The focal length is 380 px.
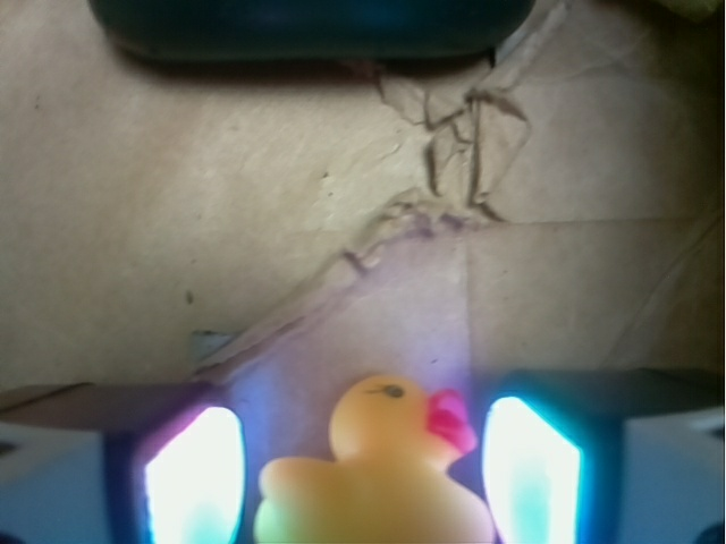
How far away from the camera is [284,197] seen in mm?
87

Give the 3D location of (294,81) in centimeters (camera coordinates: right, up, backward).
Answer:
(-1.2, 4.6, -8.6)

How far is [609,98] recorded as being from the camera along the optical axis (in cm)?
8.6

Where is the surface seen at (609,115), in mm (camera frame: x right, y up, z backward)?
(64, 40, -86)

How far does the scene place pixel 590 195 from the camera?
86mm

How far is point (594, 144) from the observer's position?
8.6 centimetres

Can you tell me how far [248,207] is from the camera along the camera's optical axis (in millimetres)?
87

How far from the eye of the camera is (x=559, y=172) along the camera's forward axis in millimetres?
86

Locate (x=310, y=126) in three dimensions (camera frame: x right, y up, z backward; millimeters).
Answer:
(-8, 35, -87)

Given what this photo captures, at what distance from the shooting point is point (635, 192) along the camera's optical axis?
0.282ft

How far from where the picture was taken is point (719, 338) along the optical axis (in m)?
0.08

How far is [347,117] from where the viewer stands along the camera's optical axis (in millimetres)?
87
